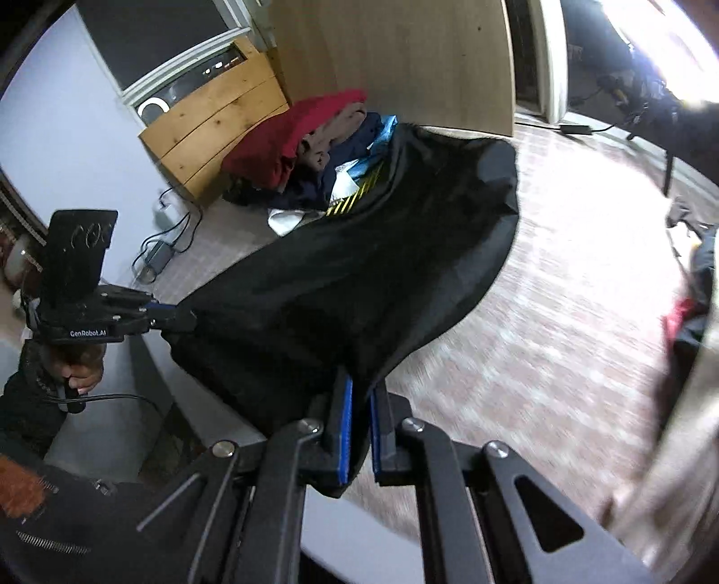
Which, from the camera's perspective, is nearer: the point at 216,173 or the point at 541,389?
the point at 541,389

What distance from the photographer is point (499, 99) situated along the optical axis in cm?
35.8

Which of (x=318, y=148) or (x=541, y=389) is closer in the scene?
(x=541, y=389)

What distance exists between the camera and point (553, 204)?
28.8 centimetres

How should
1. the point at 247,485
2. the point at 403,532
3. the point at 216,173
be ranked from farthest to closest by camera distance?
1. the point at 216,173
2. the point at 403,532
3. the point at 247,485

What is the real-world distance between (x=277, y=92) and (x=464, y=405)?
794mm

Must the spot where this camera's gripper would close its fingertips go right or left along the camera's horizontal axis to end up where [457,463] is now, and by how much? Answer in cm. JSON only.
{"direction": "right", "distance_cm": 2.3}

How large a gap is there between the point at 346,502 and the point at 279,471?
0.634ft

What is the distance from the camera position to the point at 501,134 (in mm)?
401

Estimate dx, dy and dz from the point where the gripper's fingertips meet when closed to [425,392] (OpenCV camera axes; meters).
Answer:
(0.056, 0.046, 0.100)

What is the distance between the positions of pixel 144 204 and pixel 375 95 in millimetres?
577

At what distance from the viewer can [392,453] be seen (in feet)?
0.22

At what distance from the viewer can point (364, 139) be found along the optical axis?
38.7cm

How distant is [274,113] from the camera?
0.59 metres

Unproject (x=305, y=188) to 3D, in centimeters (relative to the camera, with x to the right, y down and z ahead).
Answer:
(-7.4, -14.9, 35.2)

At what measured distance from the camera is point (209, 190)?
550 mm

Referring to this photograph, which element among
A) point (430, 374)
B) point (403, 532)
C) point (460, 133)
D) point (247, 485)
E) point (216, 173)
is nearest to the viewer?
point (247, 485)

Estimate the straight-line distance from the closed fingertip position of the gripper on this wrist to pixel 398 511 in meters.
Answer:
0.15

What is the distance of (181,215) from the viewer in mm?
538

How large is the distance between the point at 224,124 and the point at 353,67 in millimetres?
333

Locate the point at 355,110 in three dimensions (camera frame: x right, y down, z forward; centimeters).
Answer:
(-0.8, -30.7, 37.9)

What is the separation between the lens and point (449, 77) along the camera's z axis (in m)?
0.38

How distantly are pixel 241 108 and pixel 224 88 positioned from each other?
0.08m

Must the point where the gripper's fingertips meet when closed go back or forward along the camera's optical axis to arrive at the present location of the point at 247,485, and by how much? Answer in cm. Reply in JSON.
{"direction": "back", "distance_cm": 7.0}

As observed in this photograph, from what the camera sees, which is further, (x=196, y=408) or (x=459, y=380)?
(x=196, y=408)

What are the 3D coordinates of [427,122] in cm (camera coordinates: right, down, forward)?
(14.1, -36.9, 48.8)

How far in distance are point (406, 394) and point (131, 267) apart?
0.65m
